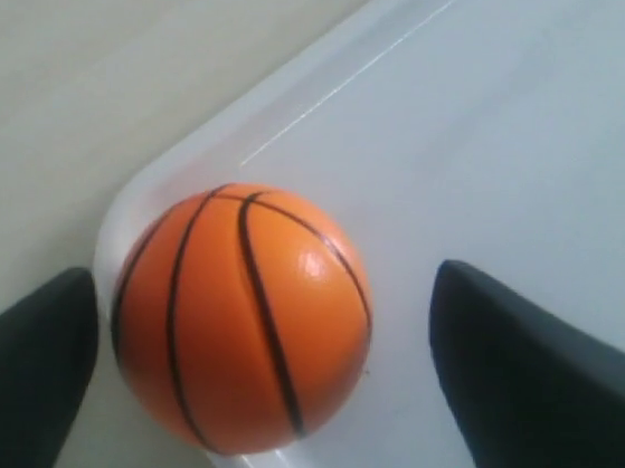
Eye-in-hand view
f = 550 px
side shift to align with the orange ball - Left 0.6 centimeters
